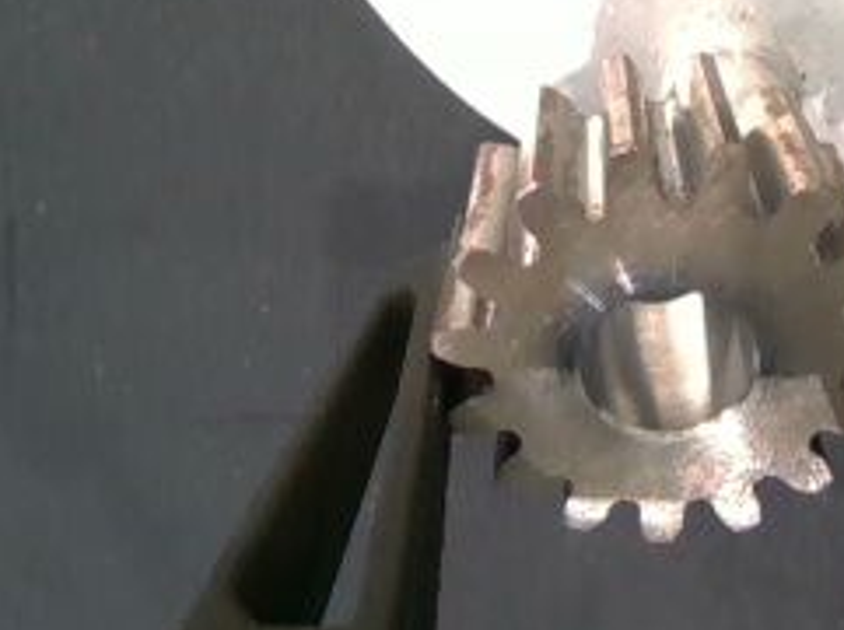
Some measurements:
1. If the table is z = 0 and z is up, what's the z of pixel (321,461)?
Its height is 7.4 centimetres.
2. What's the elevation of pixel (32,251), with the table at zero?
It's 0.0 centimetres up.
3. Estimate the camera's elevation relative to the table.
It's 15.1 centimetres up.
